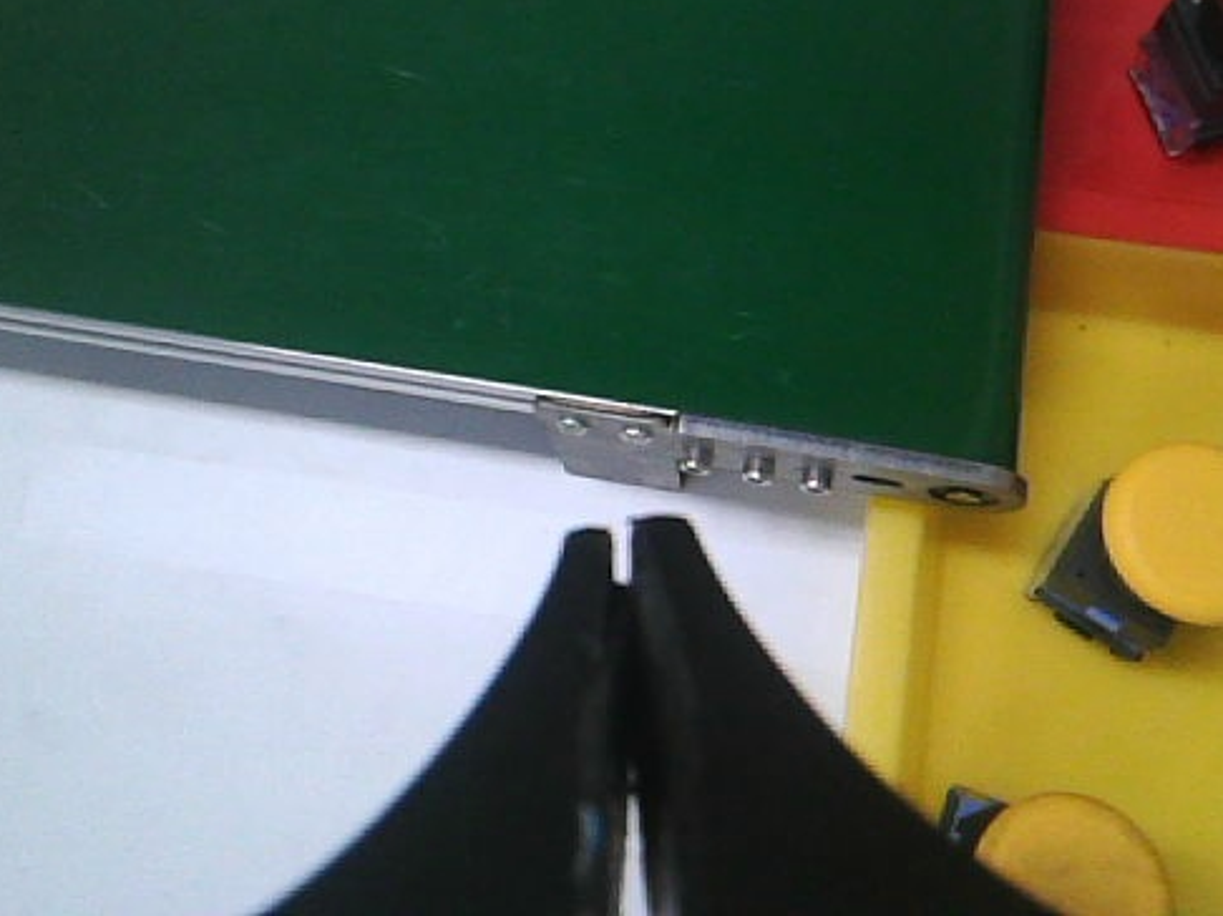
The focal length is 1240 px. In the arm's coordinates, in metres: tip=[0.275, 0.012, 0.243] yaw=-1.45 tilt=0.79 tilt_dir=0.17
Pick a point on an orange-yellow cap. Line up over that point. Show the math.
Orange-yellow cap: at (1060, 846)
Going straight down, the gripper lands at: (698, 775)
Error right in the picture ≈ 0.071 m
Error up in the picture ≈ -0.019 m
Picture right, in the arm's axes = (cos(yaw), sin(yaw)) = (cos(-1.45), sin(-1.45)) = (0.121, -0.993)
Picture up, in the arm's axes = (-sin(yaw), cos(yaw)) = (0.993, 0.121)
Move = error right · picture right + error up · picture up = 0.071 · (0.121, -0.993) + (-0.019) · (0.993, 0.121) = (-0.010, -0.073) m
New position = tip + move = (0.275, 0.012) + (-0.010, -0.073) = (0.265, -0.061) m
Distance to move = √((-0.010)² + (-0.073)²) = 0.074 m
Already lined up (within 0.02 m)? 0.074 ≥ 0.02, so no
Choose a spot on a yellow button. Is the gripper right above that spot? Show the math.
Yellow button: at (1194, 519)
Going straight down, the gripper lands at: (698, 775)
Error right in the picture ≈ 0.108 m
Error up in the picture ≈ 0.043 m
Picture right, in the arm's axes = (cos(yaw), sin(yaw)) = (cos(-1.45), sin(-1.45)) = (0.121, -0.993)
Picture up, in the arm's axes = (-sin(yaw), cos(yaw)) = (0.993, 0.121)
Move = error right · picture right + error up · picture up = 0.108 · (0.121, -0.993) + 0.043 · (0.993, 0.121) = (0.056, -0.102) m
New position = tip + move = (0.275, 0.012) + (0.056, -0.102) = (0.331, -0.090) m
Distance to move = √(0.056² + (-0.102)²) = 0.116 m
Lined up (within 0.02 m)? 0.116 ≥ 0.02, so no
